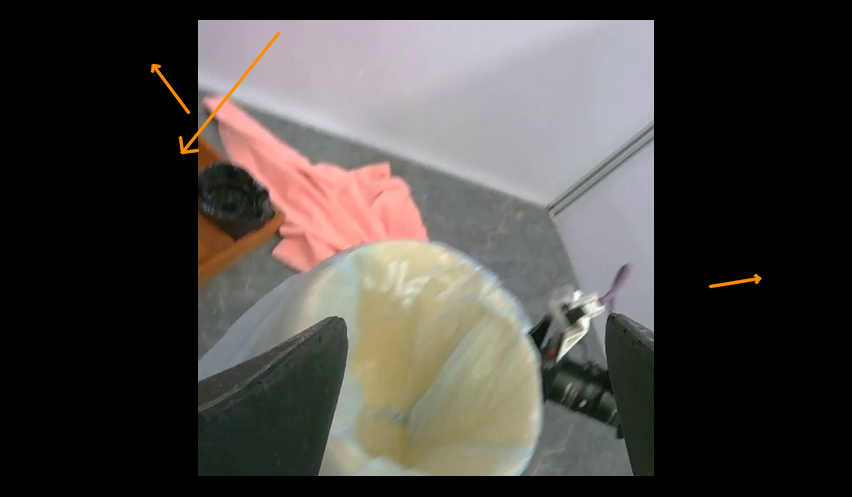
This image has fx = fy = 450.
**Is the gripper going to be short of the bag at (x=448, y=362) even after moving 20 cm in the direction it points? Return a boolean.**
false

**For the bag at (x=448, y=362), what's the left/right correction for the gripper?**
left: 3.1 cm

